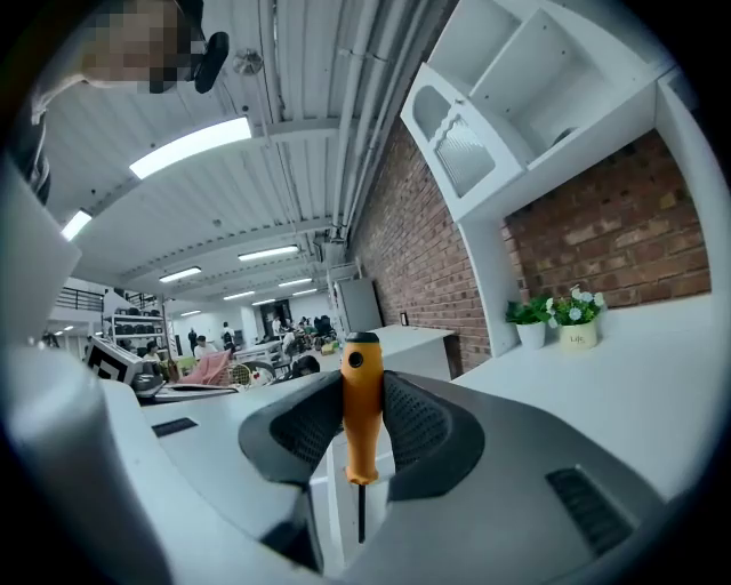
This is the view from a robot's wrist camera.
Q1. Estimate the true distance between the spot at pixel x=442, y=248 and the orange-handled screwdriver seen at x=361, y=417. Give it in m.
A1. 1.167 meters

Q2. Estimate the true distance between the spot at pixel x=300, y=179 and the spot at pixel x=419, y=359. Give it in m.
A2. 2.465 meters

Q3. Estimate the true distance between the spot at pixel x=456, y=142 and the spot at pixel x=263, y=285. Give it in m.
A3. 4.800 meters

Q4. Estimate the true distance between the spot at pixel x=415, y=366 and the spot at pixel x=464, y=213. Give it in m.
A4. 0.897 meters

Q5. From the camera, how far is the orange-handled screwdriver seen at x=361, y=417, in m?
A5. 0.095 meters

Q6. The spot at pixel x=442, y=248 and the spot at pixel x=263, y=285: which of them is farther from the lens?
A6. the spot at pixel x=263, y=285

Q7. quick check: the spot at pixel x=300, y=179 or the spot at pixel x=415, y=366 closer to cam?
A7. the spot at pixel x=415, y=366

